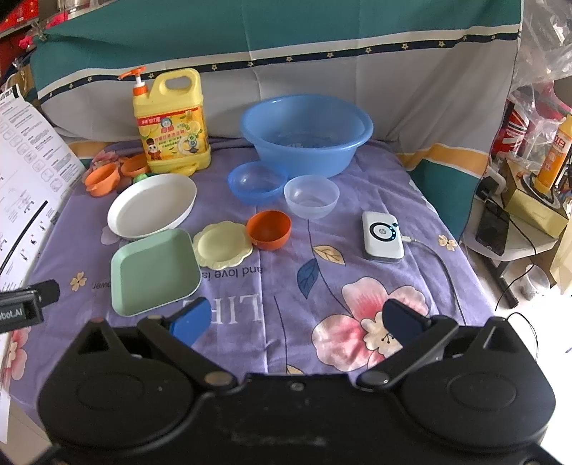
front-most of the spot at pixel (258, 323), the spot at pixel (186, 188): spot at pixel (258, 323)
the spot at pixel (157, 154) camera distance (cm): 50.2
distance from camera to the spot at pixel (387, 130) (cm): 64.2
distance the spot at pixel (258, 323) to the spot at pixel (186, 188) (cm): 31.8
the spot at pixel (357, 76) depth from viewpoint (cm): 54.1
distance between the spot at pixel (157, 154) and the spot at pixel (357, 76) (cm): 49.7
